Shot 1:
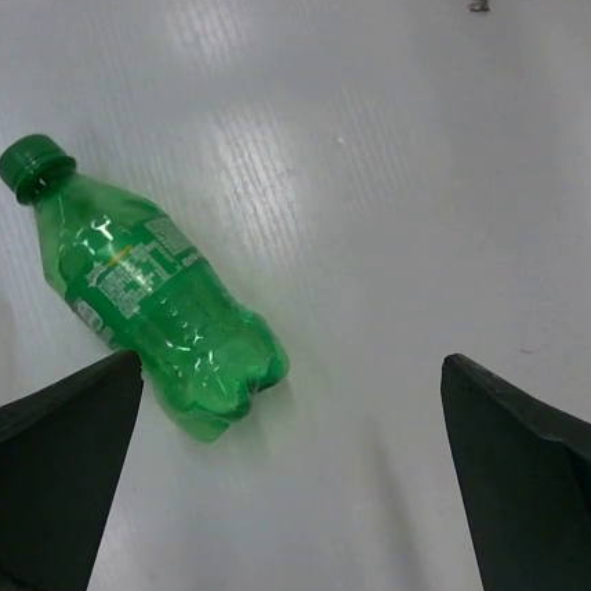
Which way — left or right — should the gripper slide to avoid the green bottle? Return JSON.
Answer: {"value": "right"}
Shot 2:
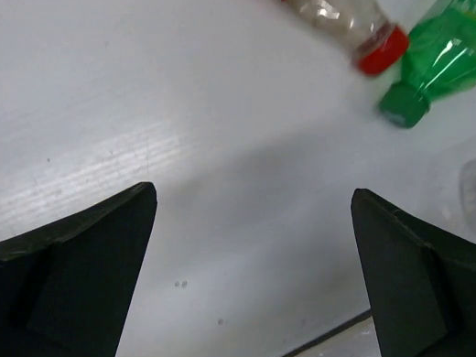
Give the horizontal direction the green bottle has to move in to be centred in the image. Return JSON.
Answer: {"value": "left"}
